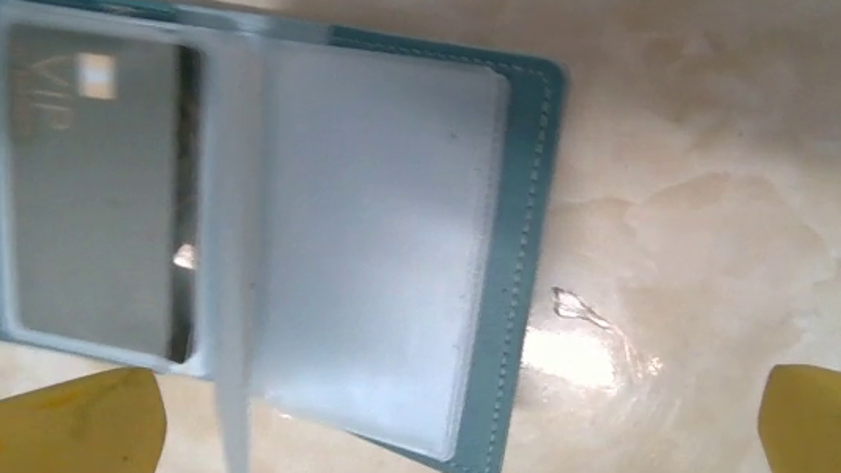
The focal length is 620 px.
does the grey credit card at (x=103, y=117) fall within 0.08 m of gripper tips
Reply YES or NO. NO
